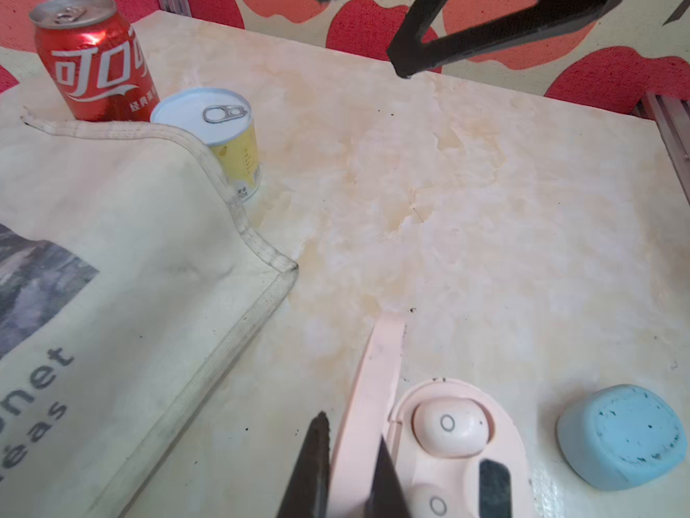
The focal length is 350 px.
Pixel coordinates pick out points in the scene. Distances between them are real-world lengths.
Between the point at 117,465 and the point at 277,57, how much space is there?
0.449 meters

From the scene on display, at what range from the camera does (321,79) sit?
1.395 ft

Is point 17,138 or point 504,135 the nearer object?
point 17,138

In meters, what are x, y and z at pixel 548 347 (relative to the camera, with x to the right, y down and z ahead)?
(0.135, 0.054, 0.237)

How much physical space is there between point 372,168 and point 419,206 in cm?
6.1

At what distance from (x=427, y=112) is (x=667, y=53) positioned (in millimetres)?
309

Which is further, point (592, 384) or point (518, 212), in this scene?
point (518, 212)

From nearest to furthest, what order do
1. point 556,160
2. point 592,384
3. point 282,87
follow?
point 592,384
point 556,160
point 282,87

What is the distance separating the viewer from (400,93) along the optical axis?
0.417 m

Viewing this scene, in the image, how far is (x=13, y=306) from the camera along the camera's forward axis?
14.9cm

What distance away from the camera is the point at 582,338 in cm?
24.2

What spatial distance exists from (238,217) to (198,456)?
5.27 inches

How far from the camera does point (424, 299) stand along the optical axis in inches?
9.93

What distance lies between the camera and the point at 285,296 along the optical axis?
246 millimetres

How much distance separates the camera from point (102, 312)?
0.536 ft

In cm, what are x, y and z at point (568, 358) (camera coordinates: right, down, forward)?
(14.5, 6.0, 23.3)

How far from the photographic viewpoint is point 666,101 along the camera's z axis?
17.29 inches

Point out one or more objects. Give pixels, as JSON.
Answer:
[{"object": "pink case", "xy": [444, 473]}]
